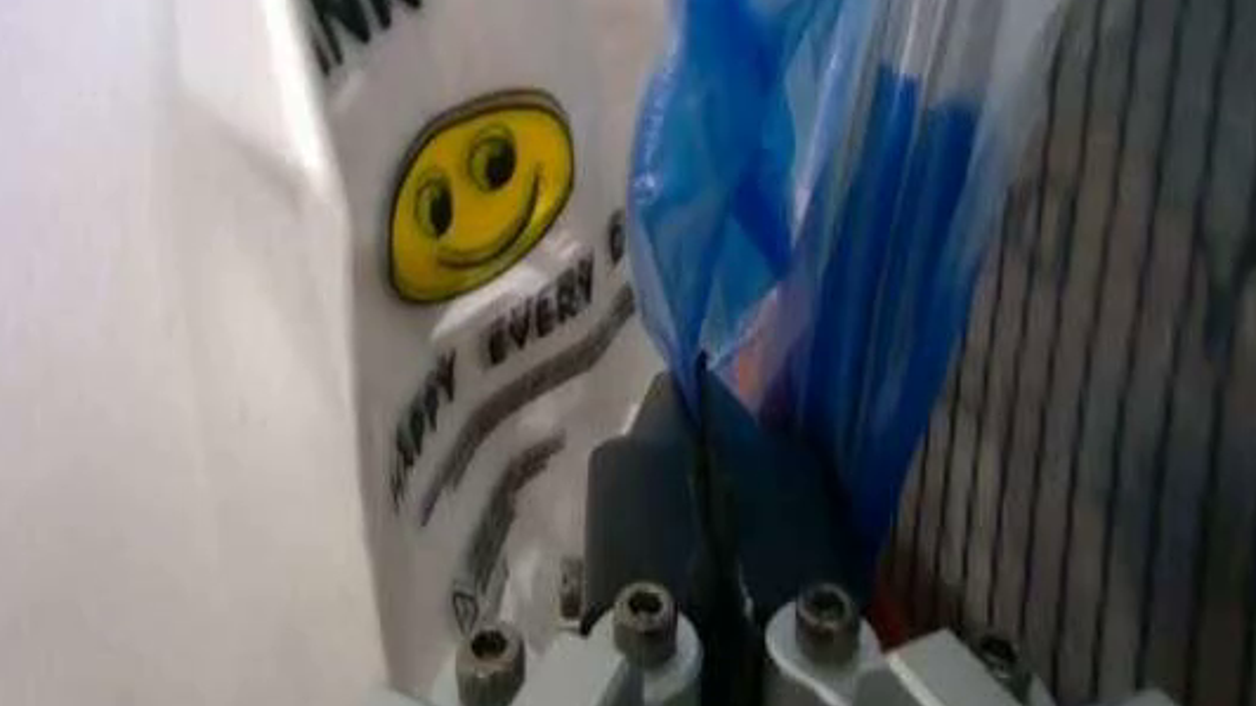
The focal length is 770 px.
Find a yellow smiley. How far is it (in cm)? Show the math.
Pixel: (487, 175)
Edges: (395, 197), (567, 197)
Span in the image = 567 - 395 = 172 px
Actual span ≈ 8.2 cm
Distance = focal length · actual span / span in the image = 770 · 8.2 / 172 = 36.7 cm
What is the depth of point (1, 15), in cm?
24.4
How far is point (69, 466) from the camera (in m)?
0.271
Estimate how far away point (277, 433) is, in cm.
32.2
